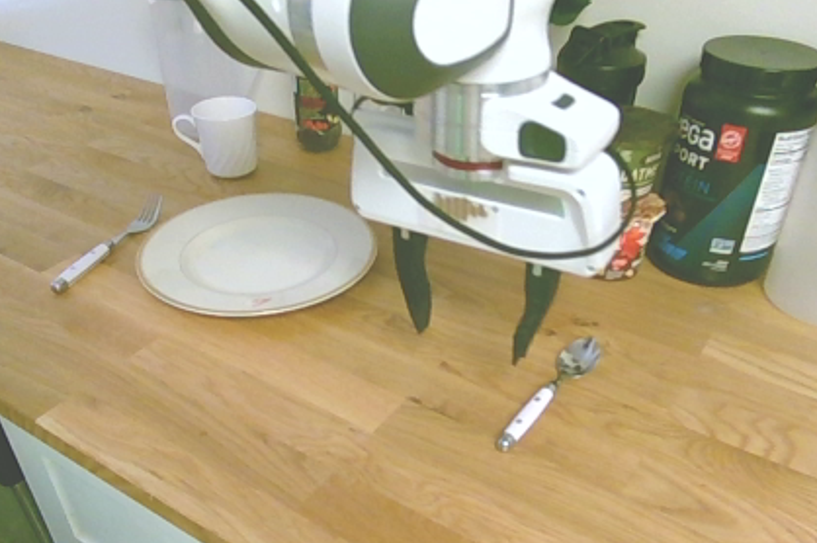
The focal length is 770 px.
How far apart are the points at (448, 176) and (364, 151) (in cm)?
6.7
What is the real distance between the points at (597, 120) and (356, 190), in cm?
18.9
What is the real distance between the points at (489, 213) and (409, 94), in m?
0.15
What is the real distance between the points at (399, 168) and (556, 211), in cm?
12.0
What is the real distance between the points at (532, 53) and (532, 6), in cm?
2.7
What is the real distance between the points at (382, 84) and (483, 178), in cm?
14.7
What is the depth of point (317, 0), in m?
0.37
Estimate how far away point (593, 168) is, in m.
0.47
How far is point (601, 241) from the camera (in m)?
0.49
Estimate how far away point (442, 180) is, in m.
0.53
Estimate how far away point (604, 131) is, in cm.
46.2
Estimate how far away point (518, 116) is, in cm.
45.7
